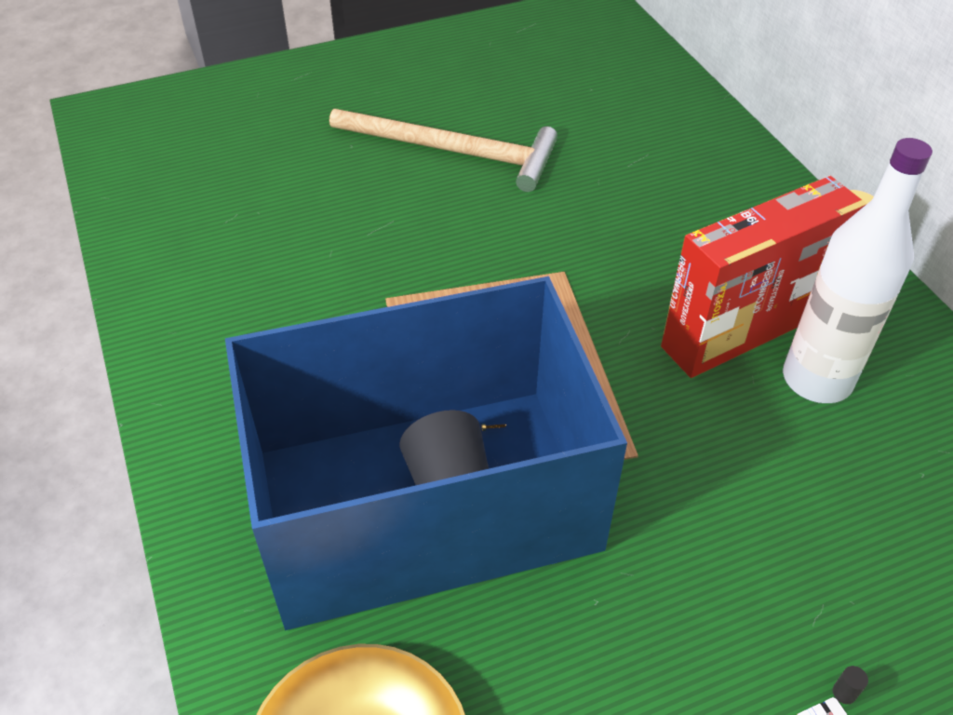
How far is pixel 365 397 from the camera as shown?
952 millimetres

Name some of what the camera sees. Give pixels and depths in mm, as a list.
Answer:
- bottle (857, 284): 899 mm
- hammer (457, 142): 1290 mm

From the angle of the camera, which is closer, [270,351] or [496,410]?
[270,351]

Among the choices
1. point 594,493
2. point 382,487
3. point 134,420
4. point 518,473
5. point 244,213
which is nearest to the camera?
point 518,473

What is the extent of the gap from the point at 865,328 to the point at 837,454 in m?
0.14

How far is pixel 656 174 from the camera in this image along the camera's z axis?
1280 millimetres

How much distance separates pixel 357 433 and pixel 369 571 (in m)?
0.20

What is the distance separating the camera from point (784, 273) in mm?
995

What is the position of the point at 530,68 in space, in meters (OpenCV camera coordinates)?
(0.082, -0.433, 1.447)

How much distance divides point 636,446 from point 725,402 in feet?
0.38

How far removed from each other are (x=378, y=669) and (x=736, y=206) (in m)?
0.75

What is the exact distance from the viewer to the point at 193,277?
114.7 centimetres

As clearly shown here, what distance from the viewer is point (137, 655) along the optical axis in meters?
1.51

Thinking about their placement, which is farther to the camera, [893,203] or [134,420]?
[134,420]

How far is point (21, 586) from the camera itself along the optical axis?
1.59 meters

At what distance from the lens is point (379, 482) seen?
3.114 ft

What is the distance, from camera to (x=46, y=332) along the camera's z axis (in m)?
1.96

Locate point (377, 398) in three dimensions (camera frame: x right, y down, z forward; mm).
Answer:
(-98, 41, 958)
